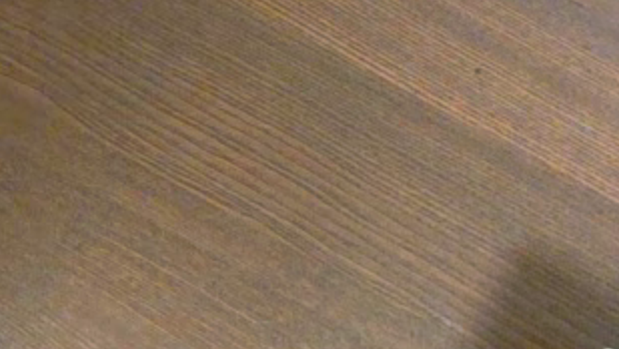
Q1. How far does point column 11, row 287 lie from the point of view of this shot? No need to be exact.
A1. 33 centimetres.

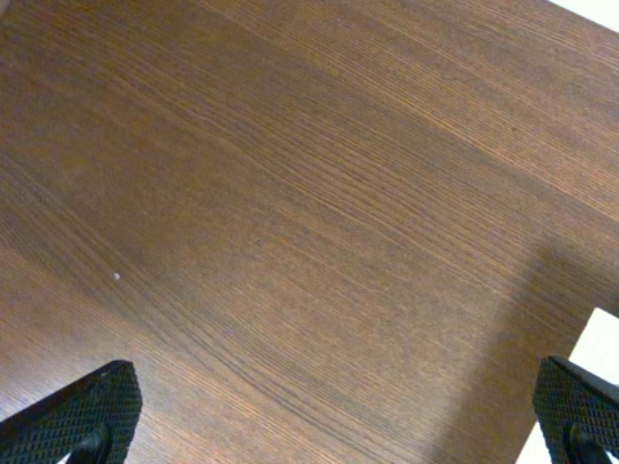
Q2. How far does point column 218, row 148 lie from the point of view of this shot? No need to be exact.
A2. 38 centimetres.

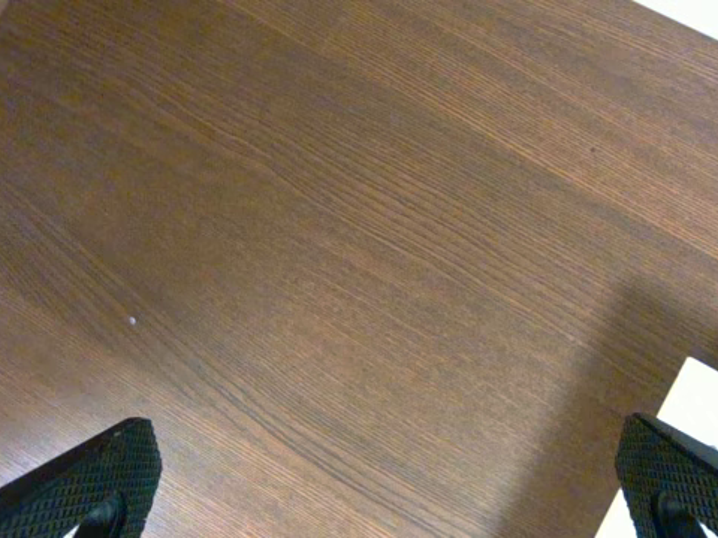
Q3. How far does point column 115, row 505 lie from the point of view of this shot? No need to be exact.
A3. 9 centimetres.

